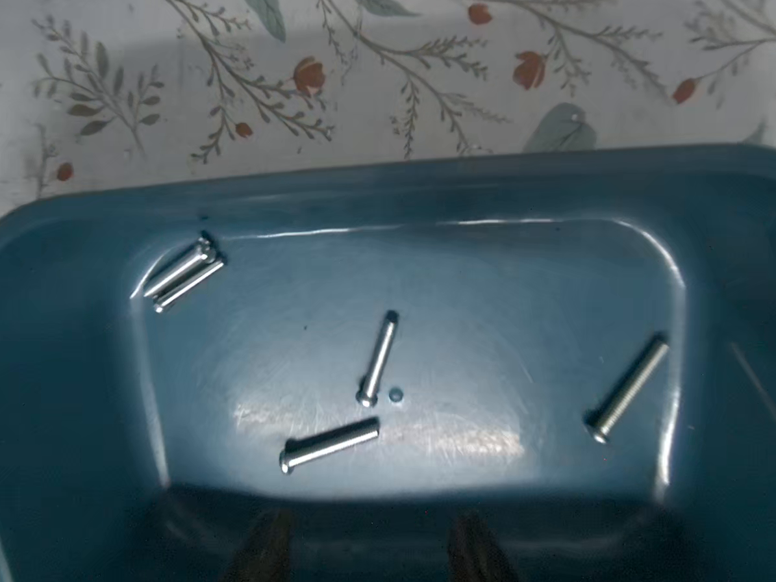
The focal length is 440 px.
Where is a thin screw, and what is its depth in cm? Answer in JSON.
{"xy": [370, 384], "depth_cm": 17.6}
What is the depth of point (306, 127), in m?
0.164
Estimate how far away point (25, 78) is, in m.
0.169
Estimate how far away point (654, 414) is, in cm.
17.2
